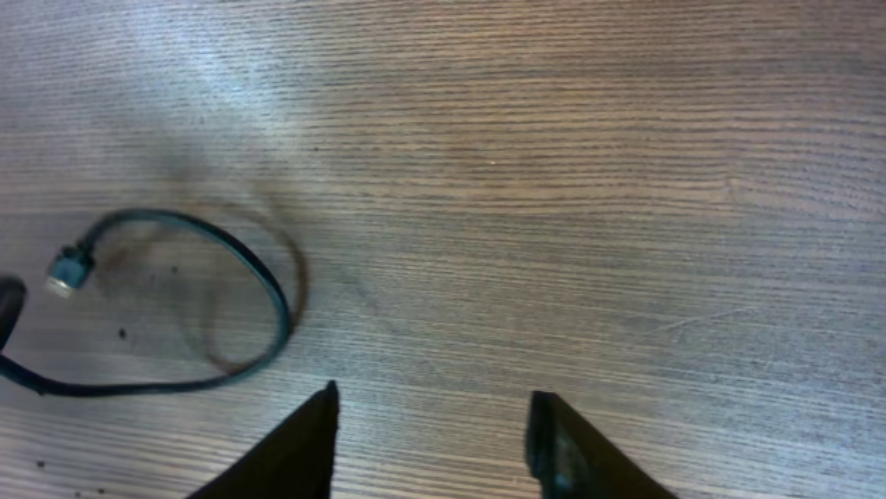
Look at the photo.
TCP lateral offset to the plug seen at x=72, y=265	left by 192 millimeters
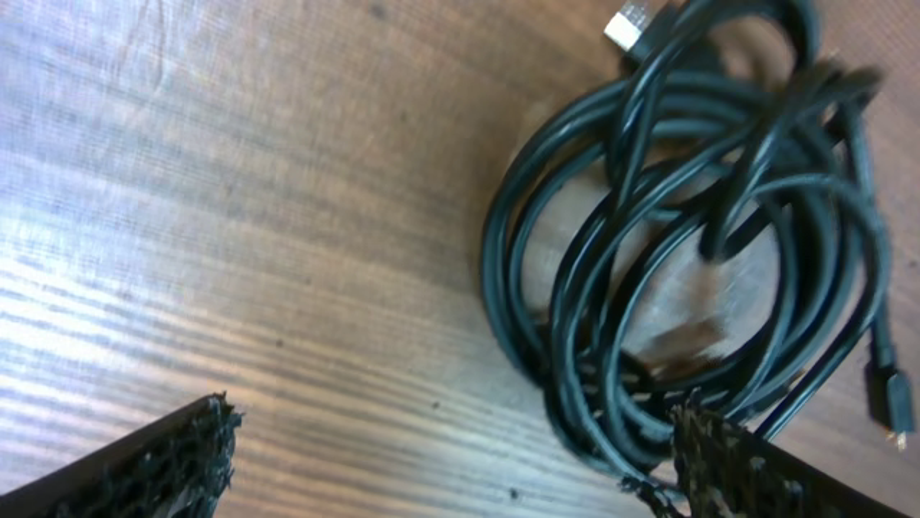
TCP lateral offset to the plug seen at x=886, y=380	right by 145 millimeters
